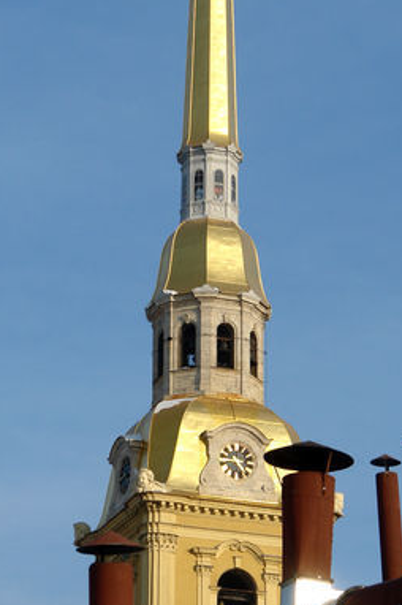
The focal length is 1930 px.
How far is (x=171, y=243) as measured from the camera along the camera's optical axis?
73.1m

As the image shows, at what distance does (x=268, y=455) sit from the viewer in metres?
32.8

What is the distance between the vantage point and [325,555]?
30491 mm

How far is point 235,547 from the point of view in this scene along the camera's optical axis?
6568 cm

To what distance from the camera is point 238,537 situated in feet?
216

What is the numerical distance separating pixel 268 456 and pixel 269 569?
110 feet

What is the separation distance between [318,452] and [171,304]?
4054 cm

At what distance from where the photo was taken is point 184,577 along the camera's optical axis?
65013 millimetres

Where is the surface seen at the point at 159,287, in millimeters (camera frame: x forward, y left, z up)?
(72354, 1567, 564)

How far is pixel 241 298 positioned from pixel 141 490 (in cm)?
908

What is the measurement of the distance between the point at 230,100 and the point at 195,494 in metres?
18.9

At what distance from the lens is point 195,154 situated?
75.5 meters

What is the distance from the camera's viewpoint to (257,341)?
7111 cm

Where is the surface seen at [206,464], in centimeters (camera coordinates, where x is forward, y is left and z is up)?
(6652, -19, -551)

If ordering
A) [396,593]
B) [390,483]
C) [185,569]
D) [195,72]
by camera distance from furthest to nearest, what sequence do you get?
[195,72] → [185,569] → [390,483] → [396,593]

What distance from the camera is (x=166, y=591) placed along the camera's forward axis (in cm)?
6404

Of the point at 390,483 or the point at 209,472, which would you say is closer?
the point at 390,483

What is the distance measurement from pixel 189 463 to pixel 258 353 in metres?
6.29

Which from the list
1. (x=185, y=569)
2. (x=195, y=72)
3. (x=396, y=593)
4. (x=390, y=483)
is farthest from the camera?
(x=195, y=72)

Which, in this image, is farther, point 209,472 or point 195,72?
point 195,72

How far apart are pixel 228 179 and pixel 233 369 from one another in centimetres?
843

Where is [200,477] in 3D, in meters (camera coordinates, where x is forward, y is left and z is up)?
(66.24, 0.02, -5.91)

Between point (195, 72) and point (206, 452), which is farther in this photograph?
point (195, 72)
